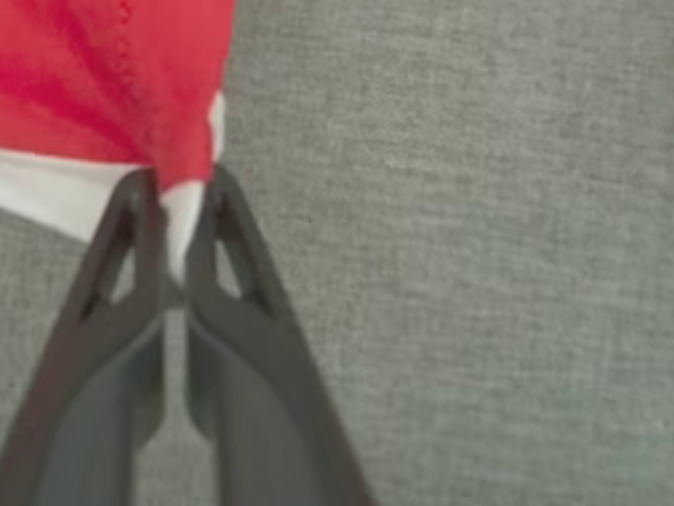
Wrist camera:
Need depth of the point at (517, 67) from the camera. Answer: 159 mm
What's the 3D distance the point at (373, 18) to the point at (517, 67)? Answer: 27 mm
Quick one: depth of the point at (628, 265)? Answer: 161 mm
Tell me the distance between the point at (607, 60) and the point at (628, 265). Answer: 36 mm
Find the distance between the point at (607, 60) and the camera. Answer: 162 mm
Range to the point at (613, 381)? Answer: 161 mm
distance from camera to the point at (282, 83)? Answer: 151 mm
